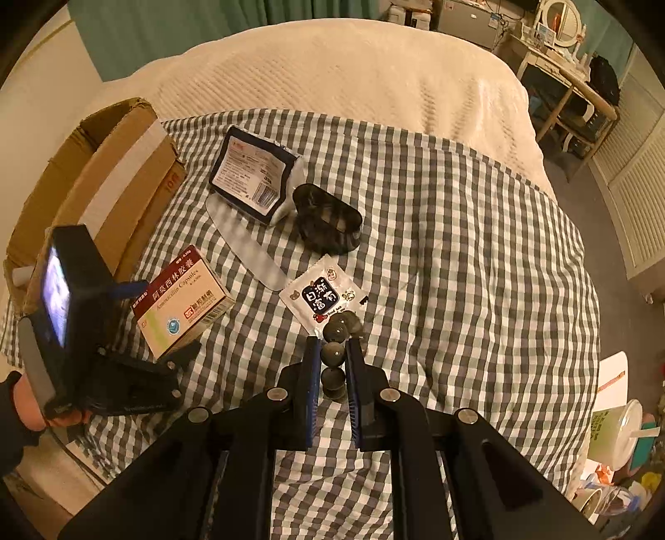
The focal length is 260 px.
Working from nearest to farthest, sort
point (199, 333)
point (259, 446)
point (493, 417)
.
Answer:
point (259, 446)
point (493, 417)
point (199, 333)

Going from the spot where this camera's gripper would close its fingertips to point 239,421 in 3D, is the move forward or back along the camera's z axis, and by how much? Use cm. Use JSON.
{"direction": "back", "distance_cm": 6.4}

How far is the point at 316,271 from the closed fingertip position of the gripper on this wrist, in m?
0.111

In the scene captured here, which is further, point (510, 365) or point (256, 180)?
point (256, 180)

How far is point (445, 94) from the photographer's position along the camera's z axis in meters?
0.282

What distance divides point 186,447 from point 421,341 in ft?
0.636

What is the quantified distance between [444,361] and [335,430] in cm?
10.5

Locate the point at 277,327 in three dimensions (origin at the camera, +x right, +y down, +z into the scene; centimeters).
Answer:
(-4.6, 4.5, 22.1)

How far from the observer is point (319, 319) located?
0.721 ft

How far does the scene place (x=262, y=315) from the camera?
22.6 centimetres

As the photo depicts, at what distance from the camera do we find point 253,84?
29.8 centimetres

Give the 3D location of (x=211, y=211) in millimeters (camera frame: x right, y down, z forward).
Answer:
(-130, -72, 257)

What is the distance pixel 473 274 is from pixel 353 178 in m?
0.159

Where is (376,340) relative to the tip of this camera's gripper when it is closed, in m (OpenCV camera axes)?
(0.039, 0.018, 0.082)

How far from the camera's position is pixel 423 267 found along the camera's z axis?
22.2 cm

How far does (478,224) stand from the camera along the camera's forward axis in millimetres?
227

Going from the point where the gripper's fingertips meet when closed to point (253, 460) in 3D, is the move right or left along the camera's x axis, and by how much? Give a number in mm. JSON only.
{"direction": "left", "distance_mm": 20}

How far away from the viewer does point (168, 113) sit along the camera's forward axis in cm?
30.4

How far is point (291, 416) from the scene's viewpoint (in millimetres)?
73

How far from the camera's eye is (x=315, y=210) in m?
0.209

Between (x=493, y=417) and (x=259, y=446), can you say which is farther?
(x=493, y=417)

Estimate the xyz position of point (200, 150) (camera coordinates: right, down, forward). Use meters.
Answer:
(-0.178, -0.175, 0.292)

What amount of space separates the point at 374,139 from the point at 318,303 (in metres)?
0.200

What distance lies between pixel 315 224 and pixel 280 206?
0.159 ft

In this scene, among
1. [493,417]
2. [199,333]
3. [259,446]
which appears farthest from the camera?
[199,333]

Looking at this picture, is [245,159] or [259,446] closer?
[259,446]

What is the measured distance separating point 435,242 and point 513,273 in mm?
89
